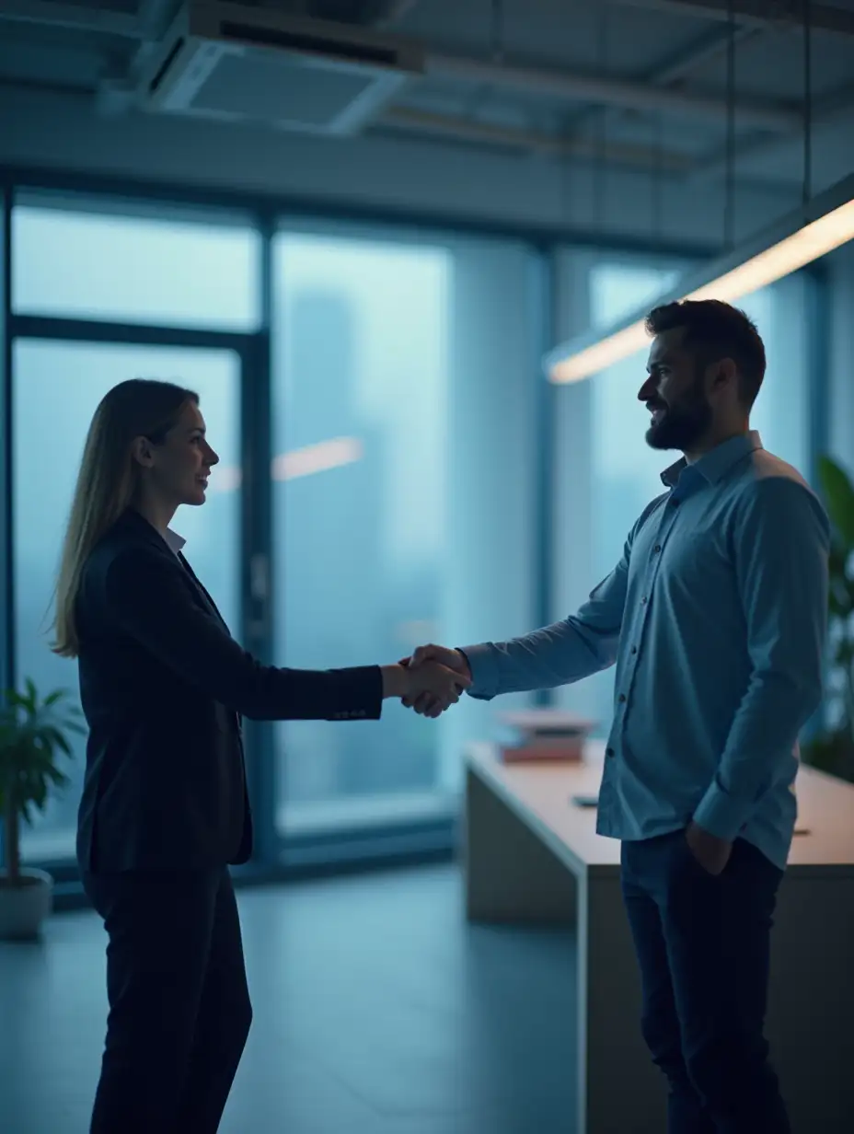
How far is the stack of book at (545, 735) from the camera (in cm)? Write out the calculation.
Opposite edges: (504, 728), (592, 726)
Actual size: about 27.9 cm
Apparent size = sqrt((592 - 504)^2 + (728 - 726)^2) = 88 px
Focal length: about 1210 px
Depth = focal length * actual size / apparent size = 1210 * 27.9 / 88 = 383.6 cm
